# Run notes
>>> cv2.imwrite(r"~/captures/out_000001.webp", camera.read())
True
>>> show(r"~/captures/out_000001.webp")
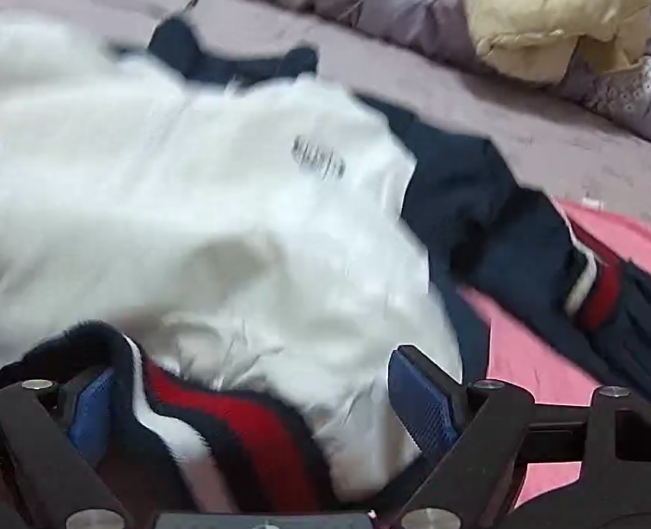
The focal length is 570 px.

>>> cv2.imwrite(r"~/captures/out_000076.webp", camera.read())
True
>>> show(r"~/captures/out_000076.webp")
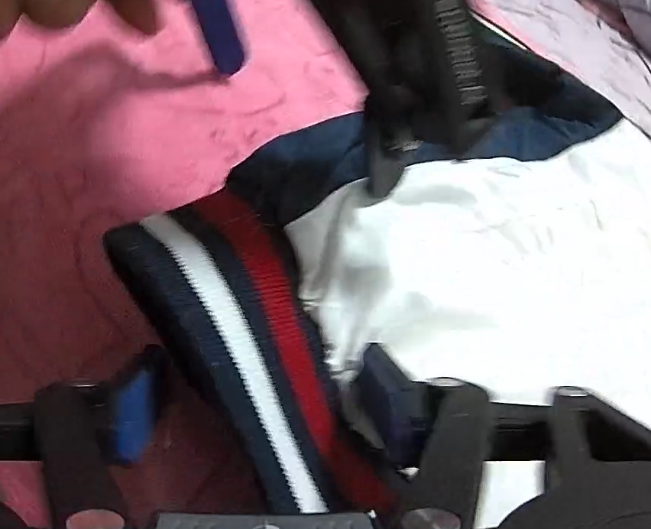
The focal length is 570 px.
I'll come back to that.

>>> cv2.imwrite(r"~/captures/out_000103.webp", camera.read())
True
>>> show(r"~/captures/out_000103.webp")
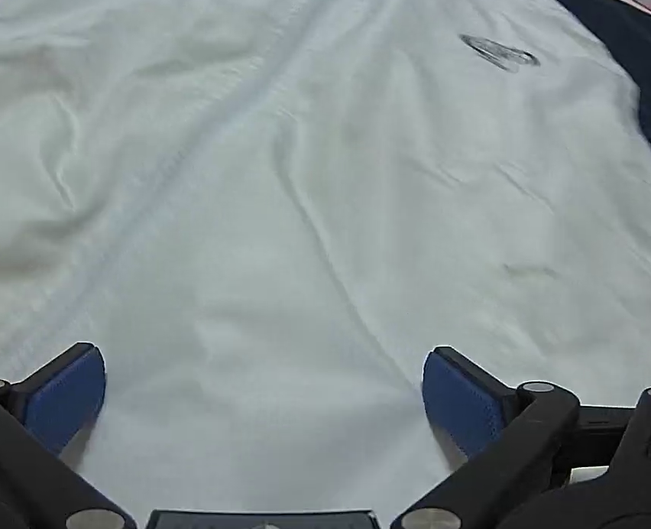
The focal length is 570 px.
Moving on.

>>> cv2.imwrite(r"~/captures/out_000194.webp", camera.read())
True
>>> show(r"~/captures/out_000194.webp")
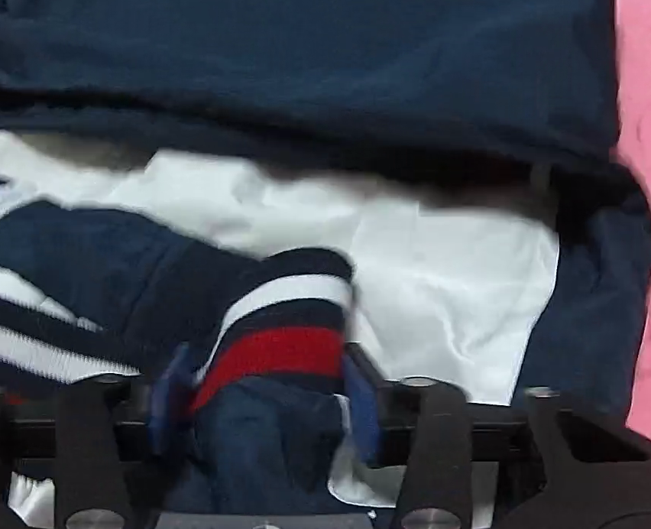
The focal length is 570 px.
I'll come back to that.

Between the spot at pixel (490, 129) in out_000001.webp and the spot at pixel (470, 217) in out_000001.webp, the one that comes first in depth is the spot at pixel (470, 217) in out_000001.webp.
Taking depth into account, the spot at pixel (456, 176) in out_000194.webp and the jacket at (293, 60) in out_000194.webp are 89 millimeters apart.
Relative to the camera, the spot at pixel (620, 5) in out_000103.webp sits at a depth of 342 millimeters.
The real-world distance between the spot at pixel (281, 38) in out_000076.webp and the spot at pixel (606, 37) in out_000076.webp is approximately 785 millimeters.
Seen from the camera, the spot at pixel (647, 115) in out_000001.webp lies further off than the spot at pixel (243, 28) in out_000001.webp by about 144 millimeters.
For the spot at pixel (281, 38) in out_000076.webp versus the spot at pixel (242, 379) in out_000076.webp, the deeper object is the spot at pixel (281, 38) in out_000076.webp.
